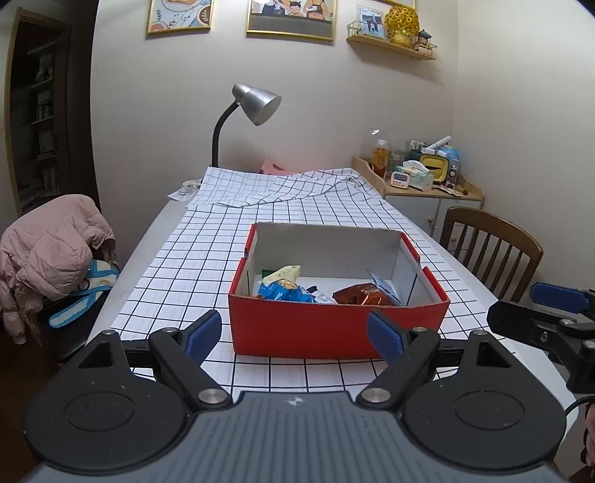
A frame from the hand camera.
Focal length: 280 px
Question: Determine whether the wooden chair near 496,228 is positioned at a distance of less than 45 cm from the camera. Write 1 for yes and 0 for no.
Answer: 0

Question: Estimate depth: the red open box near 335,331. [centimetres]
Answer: It's 33.2 cm away.

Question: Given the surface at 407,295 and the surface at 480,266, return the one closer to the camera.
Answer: Going with the surface at 407,295.

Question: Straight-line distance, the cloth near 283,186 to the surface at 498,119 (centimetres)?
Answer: approx 108.7 cm

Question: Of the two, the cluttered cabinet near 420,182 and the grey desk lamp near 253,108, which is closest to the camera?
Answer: The grey desk lamp.

